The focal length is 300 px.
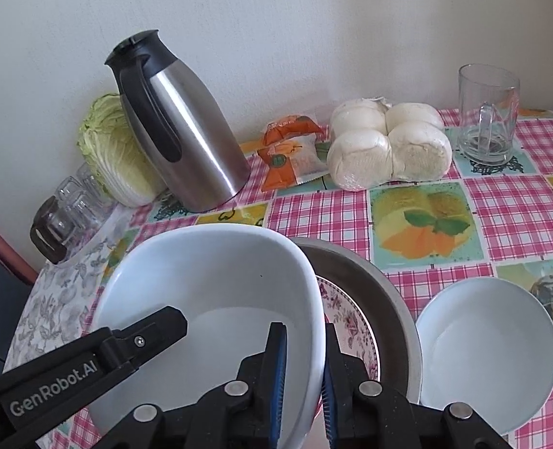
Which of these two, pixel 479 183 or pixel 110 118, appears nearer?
pixel 479 183

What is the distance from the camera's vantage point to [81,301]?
1.367 ft

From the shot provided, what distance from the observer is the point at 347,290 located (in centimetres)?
21.2

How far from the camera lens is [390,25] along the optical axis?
1.202 ft

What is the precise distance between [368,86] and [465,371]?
0.456 meters

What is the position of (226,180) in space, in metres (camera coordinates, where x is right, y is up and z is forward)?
(-0.072, 0.064, 0.423)

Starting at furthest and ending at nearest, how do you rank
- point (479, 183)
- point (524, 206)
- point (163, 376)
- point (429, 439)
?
point (479, 183), point (524, 206), point (163, 376), point (429, 439)

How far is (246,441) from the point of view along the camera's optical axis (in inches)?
2.36

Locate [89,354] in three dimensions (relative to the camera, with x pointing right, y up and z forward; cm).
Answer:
(-5.7, -3.7, 7.0)

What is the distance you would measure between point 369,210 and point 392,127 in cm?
10.5

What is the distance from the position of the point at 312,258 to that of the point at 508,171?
286mm

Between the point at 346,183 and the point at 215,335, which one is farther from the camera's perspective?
the point at 346,183

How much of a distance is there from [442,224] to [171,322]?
269 millimetres

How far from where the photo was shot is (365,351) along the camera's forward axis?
178 mm

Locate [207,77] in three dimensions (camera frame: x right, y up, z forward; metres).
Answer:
(-0.126, 0.266, 0.480)

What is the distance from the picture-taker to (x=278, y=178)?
0.378 metres

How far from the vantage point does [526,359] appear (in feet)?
0.454

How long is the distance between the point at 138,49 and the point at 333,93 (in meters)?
0.328

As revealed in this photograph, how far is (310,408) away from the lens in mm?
82

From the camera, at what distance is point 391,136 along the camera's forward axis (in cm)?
30.3

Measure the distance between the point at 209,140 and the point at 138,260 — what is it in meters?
0.278

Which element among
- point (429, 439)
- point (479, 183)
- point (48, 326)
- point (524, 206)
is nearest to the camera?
point (429, 439)

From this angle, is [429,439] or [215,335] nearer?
[429,439]
